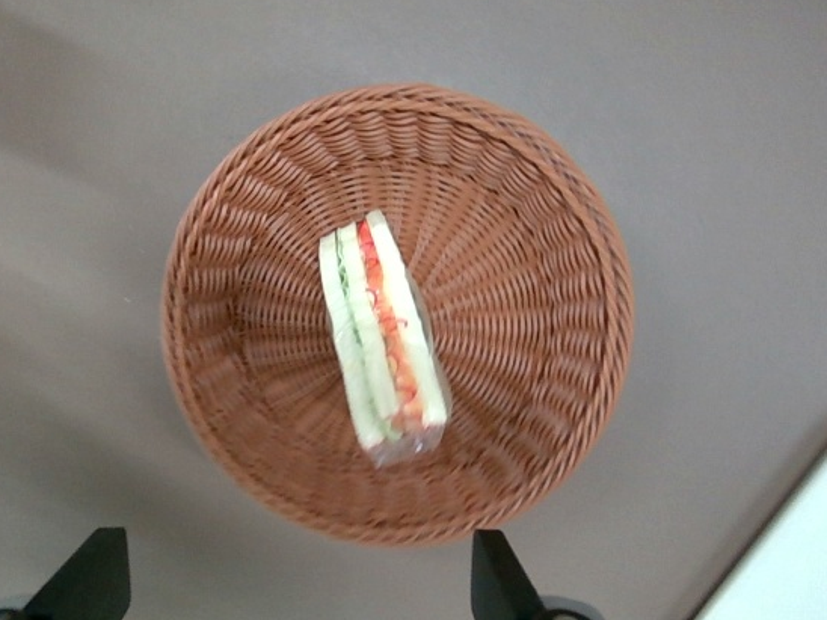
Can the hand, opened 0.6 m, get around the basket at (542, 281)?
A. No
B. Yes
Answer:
B.
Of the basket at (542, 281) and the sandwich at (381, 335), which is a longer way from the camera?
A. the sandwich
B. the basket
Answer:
B.
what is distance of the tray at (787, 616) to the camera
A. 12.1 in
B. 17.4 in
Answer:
B.
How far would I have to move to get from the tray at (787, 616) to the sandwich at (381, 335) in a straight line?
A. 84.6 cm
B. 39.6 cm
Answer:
B.
